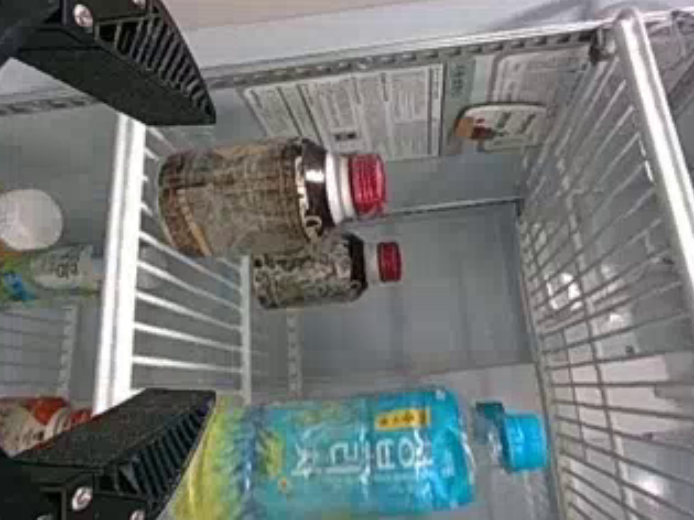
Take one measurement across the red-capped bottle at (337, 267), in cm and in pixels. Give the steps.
Physical size: about 13.0 cm
Endpoints: (251, 278), (400, 260)
Apparent size = sqrt((400 - 251)^2 + (278 - 260)^2) = 150 px
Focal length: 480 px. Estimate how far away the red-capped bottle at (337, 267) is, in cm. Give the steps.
Depth = focal length * physical size / apparent size = 480 * 13.0 / 150 = 41.6 cm
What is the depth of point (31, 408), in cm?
40.5
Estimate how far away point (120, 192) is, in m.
0.250
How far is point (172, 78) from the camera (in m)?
0.148
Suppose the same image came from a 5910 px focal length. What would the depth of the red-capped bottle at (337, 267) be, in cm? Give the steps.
Depth = focal length * physical size / apparent size = 5910 * 13.0 / 150 = 512.2 cm
